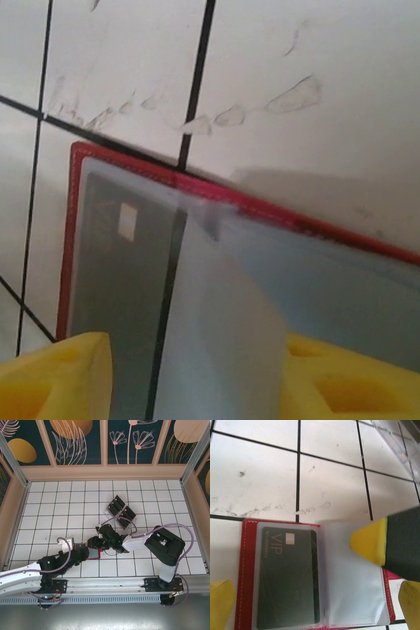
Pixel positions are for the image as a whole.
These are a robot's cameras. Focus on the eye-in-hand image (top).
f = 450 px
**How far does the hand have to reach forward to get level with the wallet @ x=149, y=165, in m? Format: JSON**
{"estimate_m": 0.07}

